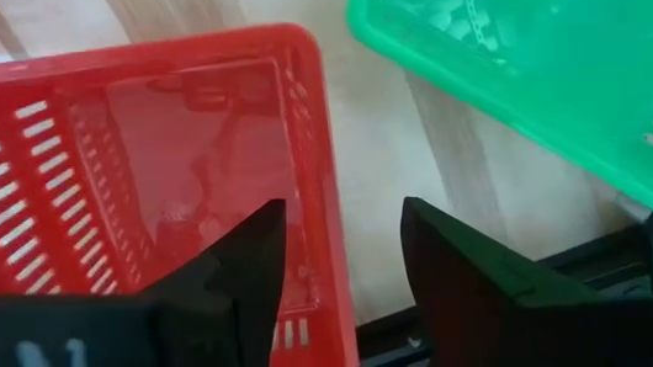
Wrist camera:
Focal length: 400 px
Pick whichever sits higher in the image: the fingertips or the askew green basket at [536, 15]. the askew green basket at [536, 15]
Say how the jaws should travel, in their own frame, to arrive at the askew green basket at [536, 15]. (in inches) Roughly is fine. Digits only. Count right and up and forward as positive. [3, 2, 3]
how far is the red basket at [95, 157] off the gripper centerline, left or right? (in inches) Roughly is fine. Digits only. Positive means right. -4
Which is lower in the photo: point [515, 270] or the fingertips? point [515, 270]
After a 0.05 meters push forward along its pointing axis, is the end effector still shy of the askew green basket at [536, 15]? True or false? true
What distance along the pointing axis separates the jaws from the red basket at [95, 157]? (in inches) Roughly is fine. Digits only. 2
